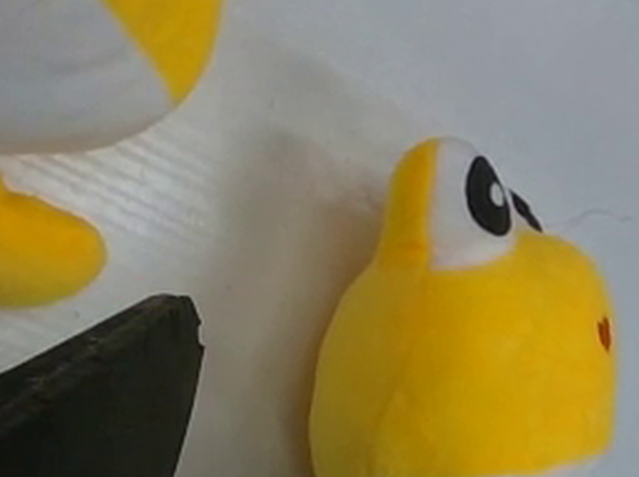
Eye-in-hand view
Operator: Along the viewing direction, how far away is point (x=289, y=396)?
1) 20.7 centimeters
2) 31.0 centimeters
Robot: 2
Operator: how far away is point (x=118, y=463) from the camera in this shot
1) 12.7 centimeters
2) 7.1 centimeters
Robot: 1
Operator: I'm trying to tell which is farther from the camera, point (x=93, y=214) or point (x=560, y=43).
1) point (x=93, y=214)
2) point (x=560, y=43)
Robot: 2
